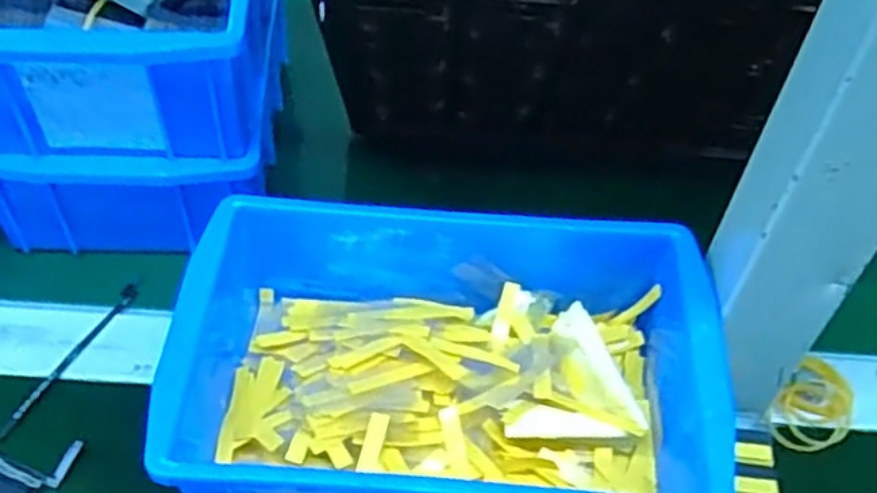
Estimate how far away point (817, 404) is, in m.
0.37
